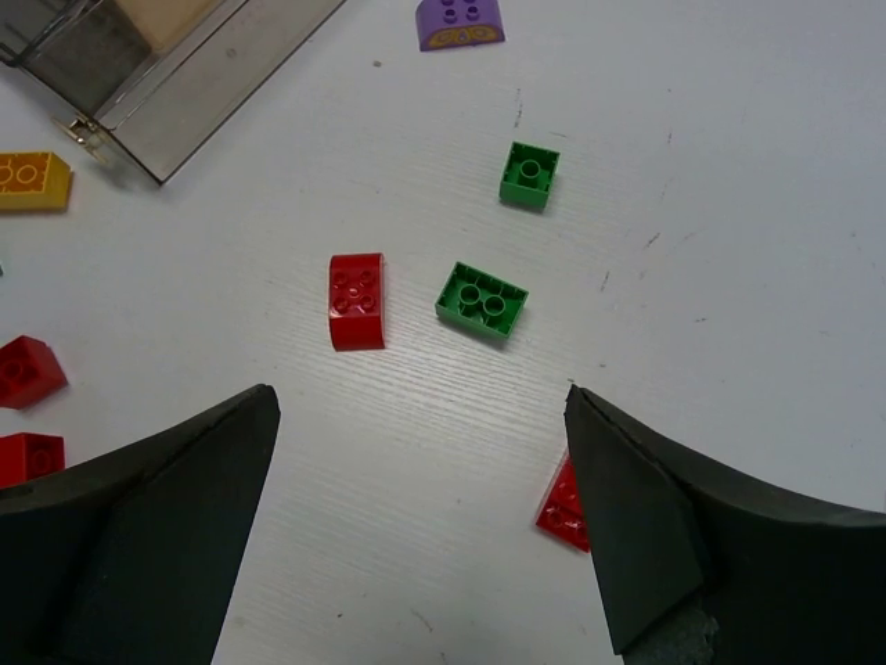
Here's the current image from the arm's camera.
Question: When swapping the yellow brick at pixel <35, 179> and the purple brick at pixel <447, 24>, which object travels toward the left of the frame: the purple brick at pixel <447, 24> or the yellow brick at pixel <35, 179>?
Answer: the purple brick

Question: Suppose the planner flips the frame vertically. Which side, left or right, holds the yellow brick at pixel <35, 179>?
Answer: left

Question: Suppose the image is mirrored top-to-bottom; is the yellow brick at pixel <35, 179> then positioned higher in it than the purple brick at pixel <447, 24>?
Answer: yes

Question: With y growing downward, would a filter keeping objects whose y is smaller than the y of the purple brick at pixel <447, 24> keep the yellow brick at pixel <35, 179>?
Answer: no

